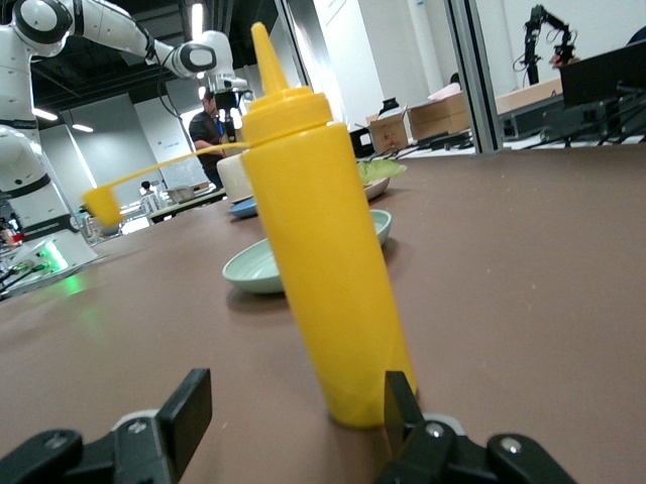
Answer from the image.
does the camera sit more than 10 inches from the upright yellow squeeze bottle at pixel [323, 272]
Answer yes or no.
no
Distance of pixel [504, 106] from the lens? (Unit: inches) Round it. Reply in plain English.
Looks like 43 inches.
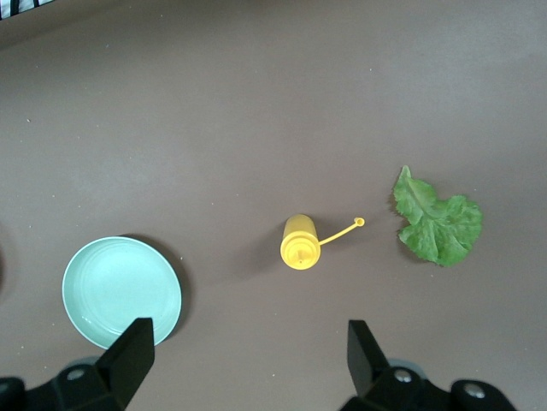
does the camera sit more than 10 inches from the mint-green plate at pixel [122, 292]
Answer yes or no.
yes
Distance of the green lettuce leaf at pixel [437, 225] from the lens? (Unit: inches) Round it. Reply in plain English.
Looks like 20 inches.
